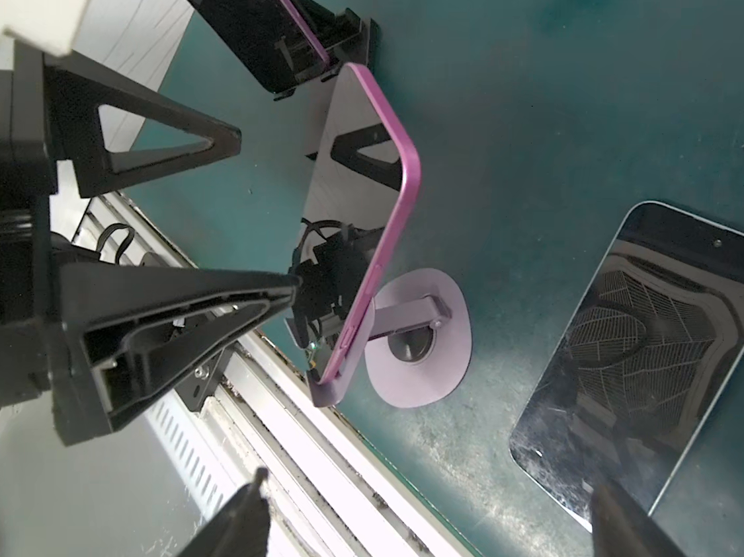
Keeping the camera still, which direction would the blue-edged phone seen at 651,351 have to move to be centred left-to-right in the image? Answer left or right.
left
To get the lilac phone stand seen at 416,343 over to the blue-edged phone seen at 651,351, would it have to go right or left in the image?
right
